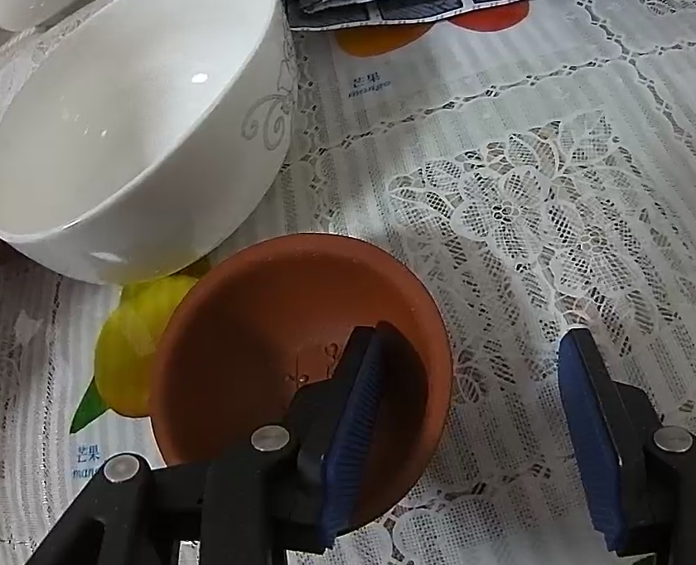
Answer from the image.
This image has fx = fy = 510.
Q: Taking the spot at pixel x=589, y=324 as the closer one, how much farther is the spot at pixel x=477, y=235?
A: 0.8 inches.
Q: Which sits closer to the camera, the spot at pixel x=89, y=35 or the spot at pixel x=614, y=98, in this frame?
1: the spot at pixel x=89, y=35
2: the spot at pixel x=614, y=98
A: 2
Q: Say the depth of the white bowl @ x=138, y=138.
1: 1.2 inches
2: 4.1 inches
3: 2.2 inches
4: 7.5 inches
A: 4
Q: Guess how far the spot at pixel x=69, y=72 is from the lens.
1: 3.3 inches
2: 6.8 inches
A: 2
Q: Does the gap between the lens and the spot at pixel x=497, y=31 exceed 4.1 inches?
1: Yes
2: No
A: 1
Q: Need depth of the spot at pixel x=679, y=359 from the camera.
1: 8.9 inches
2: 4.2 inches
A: 2
